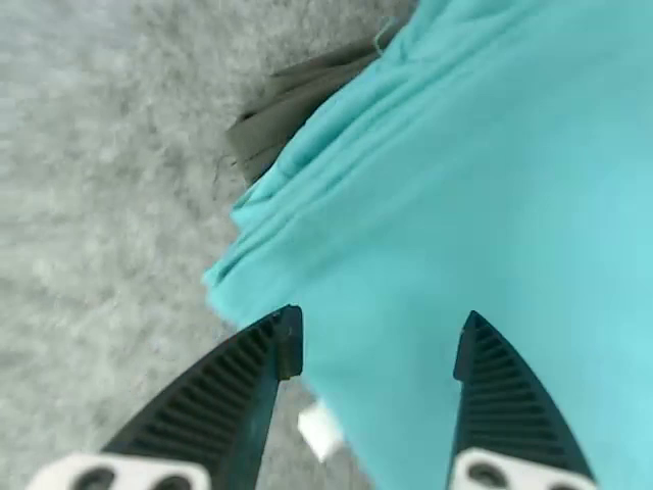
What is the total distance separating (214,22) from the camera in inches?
6.05

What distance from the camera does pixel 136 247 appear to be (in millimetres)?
178

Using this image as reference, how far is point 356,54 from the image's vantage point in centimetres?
15.6

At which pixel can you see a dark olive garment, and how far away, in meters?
[295,102], 0.157 meters

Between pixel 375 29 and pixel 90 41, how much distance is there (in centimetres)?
9.6

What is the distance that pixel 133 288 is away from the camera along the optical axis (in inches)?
7.19

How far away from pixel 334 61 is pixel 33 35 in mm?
103

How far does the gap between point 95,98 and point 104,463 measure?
13.3cm

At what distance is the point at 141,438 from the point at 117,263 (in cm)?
11.6

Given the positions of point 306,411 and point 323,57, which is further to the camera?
point 306,411

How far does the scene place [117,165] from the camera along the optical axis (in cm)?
16.8

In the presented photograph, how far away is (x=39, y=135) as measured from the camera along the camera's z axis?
0.166 meters

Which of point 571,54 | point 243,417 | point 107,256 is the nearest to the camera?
point 243,417

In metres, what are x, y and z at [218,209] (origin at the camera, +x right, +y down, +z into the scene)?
(-0.044, -0.013, 0.172)

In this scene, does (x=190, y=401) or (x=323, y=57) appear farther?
(x=323, y=57)

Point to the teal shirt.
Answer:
(490, 174)

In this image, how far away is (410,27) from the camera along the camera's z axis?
15.0 centimetres

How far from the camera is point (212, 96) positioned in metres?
0.161

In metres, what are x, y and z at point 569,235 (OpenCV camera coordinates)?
(0.082, -0.004, 0.162)
